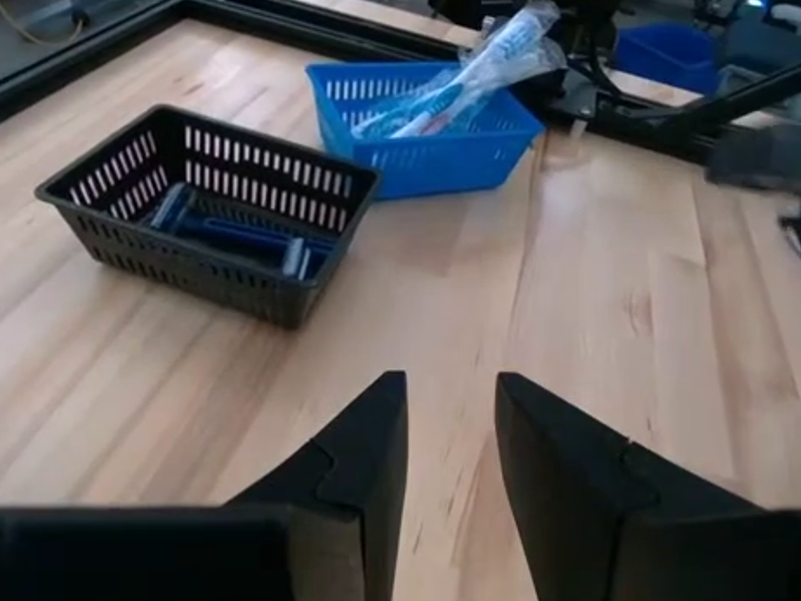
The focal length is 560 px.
Width-wise, the black bin at 277,186 comes in at 15.4cm.
The estimated depth of the blue bin at 457,160 from the camera is 40.4cm.
The z-distance from the camera to the black bin at 277,186 is 36.3cm.
A straight line from the black bin at 277,186 to the blue bin at 457,160 would be 13.0cm long.
